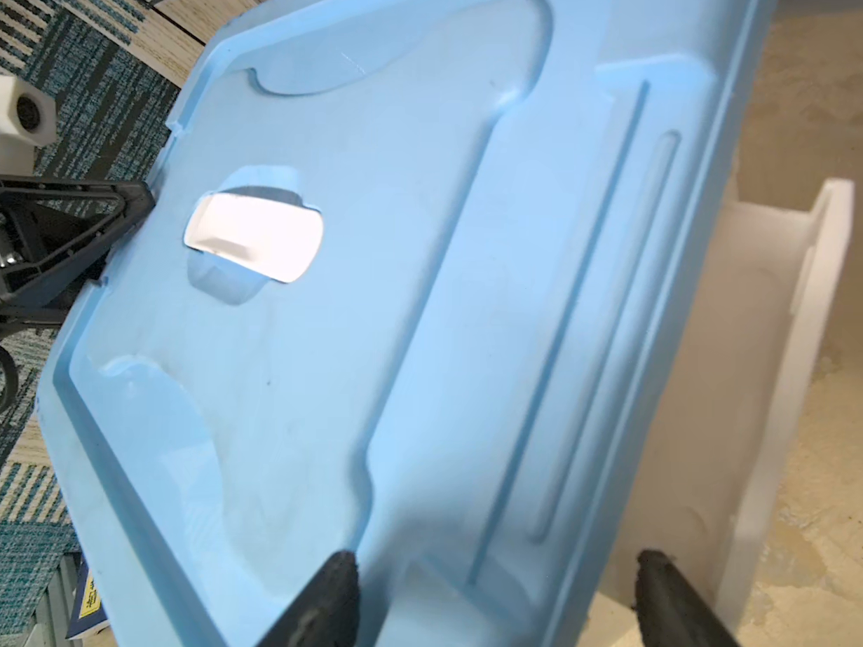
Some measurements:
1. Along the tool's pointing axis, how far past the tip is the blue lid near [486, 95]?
Roughly 8.0 cm ahead of the tips.
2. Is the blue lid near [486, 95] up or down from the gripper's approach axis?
Move up.
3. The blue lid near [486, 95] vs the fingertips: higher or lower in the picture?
The blue lid near [486, 95] is higher in the picture.
